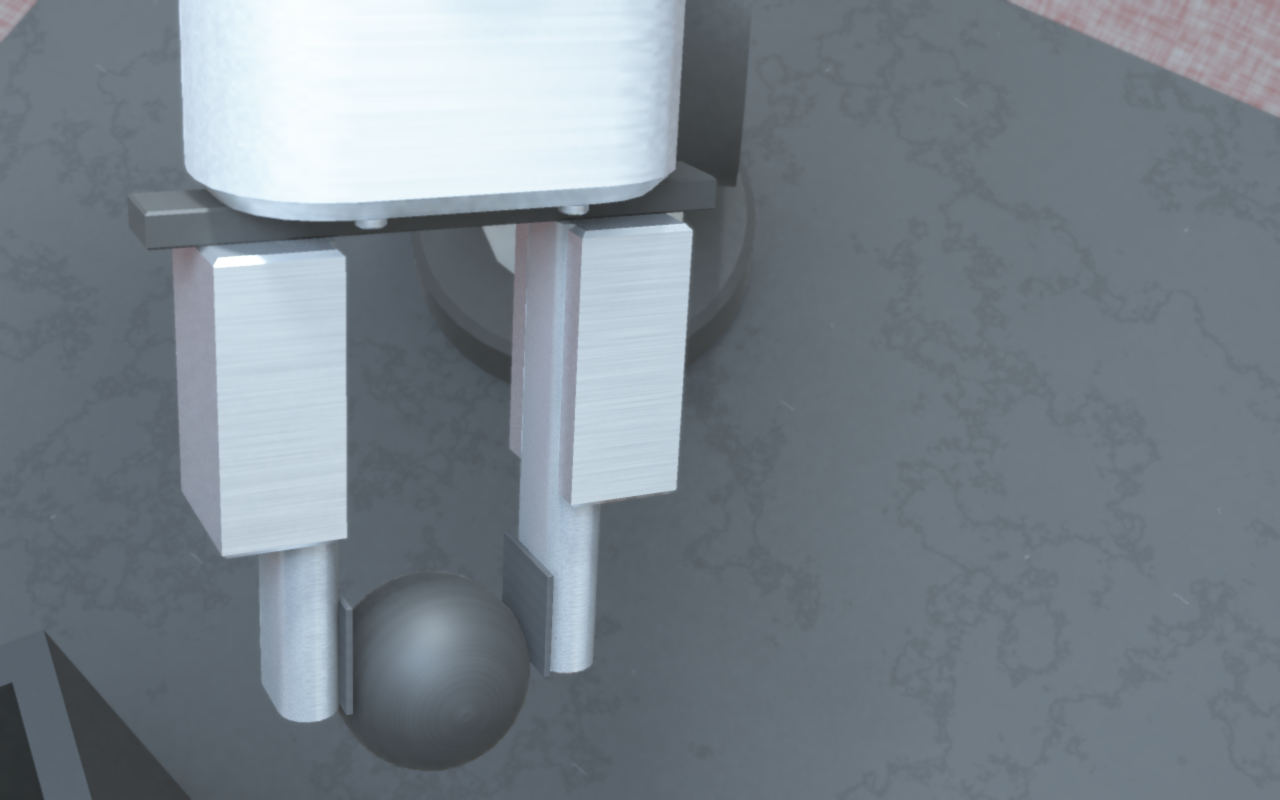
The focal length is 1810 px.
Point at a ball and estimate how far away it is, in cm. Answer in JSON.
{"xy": [435, 671], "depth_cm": 31.2}
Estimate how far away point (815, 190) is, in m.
0.799
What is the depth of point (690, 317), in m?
0.730
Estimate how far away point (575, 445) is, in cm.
31.0
